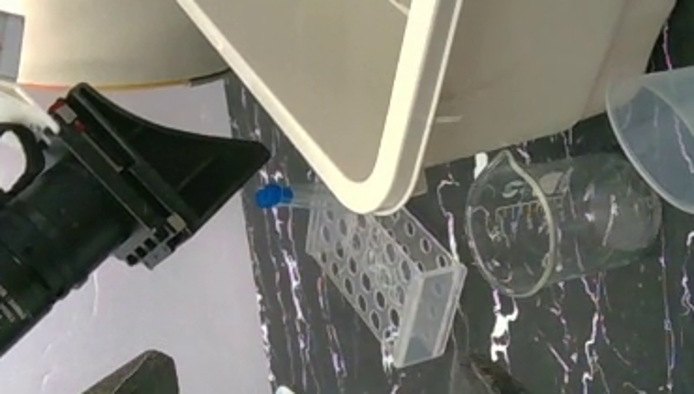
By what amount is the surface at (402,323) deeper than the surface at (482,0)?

0.249 metres

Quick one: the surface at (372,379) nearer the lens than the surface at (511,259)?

no

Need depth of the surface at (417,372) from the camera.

0.565 metres

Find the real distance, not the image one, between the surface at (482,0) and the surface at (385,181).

0.067 metres

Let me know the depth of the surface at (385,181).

0.283 metres

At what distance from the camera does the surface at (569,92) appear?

0.314 metres

